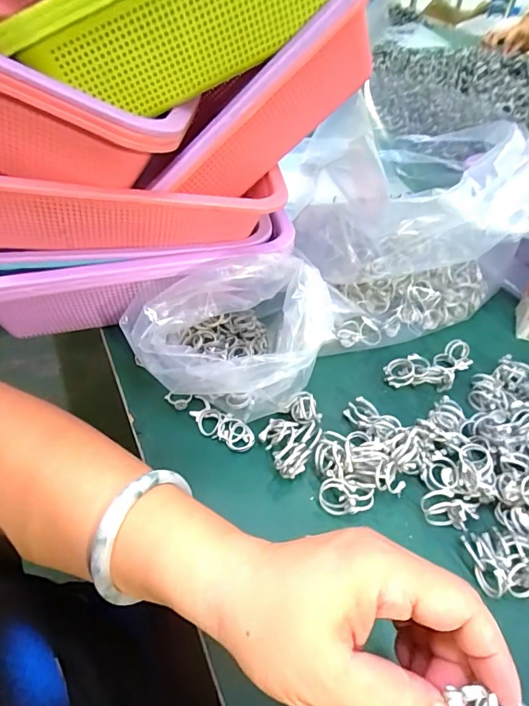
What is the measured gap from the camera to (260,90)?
0.322 metres

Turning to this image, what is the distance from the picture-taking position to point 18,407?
0.855 feet

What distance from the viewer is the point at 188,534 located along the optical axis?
0.208 m

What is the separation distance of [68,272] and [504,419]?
37.9 centimetres

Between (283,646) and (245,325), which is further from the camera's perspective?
(245,325)

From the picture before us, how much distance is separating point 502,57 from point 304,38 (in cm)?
104.5

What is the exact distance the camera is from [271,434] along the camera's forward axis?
355 millimetres

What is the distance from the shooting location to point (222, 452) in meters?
0.354

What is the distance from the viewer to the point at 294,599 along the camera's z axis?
0.578 feet

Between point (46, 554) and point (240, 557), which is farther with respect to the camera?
point (46, 554)

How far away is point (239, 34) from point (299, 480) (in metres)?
0.365

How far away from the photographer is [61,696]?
0.194 m

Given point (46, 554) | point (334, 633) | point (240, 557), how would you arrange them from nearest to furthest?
point (334, 633) < point (240, 557) < point (46, 554)

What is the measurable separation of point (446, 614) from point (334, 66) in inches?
14.23

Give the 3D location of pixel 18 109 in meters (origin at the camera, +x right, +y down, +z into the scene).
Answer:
(-0.153, -0.152, 0.278)

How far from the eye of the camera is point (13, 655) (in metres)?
0.177

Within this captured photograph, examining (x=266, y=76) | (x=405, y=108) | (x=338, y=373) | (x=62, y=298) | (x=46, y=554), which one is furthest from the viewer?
(x=405, y=108)

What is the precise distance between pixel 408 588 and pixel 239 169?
328 mm

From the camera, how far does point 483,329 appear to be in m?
0.465

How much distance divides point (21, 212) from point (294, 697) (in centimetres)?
34.2

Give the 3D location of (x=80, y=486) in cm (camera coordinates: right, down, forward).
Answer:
(-9.6, 7.0, 23.2)

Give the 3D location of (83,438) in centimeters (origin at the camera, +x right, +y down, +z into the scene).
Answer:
(-10.4, 4.9, 25.7)

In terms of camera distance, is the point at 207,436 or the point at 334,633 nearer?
the point at 334,633
